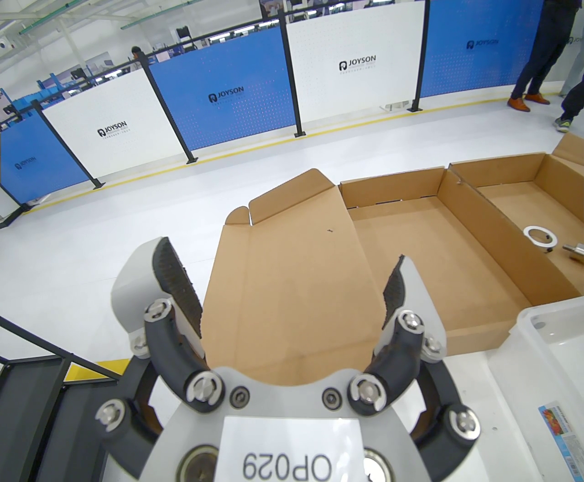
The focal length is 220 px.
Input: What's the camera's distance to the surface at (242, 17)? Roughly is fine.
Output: 9 feet
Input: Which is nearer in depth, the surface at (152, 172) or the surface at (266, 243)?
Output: the surface at (266, 243)
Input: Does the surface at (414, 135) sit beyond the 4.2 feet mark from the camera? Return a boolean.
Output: true
